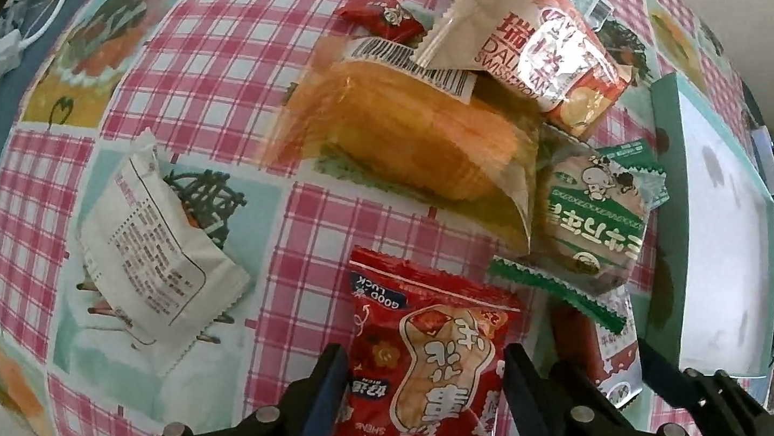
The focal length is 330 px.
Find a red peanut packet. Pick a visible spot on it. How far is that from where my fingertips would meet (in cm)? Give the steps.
Where the fingertips would meet: at (420, 352), depth ≈ 13.1 cm
Red peanut packet: at (417, 412), depth ≈ 10.2 cm
Forward = object depth − fingertip depth = 10.2 − 13.1 = -2.9 cm
Right of the fingertips ≈ -0.1 cm
Down from the fingertips ≈ 1.4 cm
Total distance = √(forward² + right² + down²) = √((-2.9)² + (-0.1)² + 1.4²) = 3.2 cm
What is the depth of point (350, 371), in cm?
10.7
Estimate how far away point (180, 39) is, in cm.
11.2
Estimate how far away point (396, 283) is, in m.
0.116
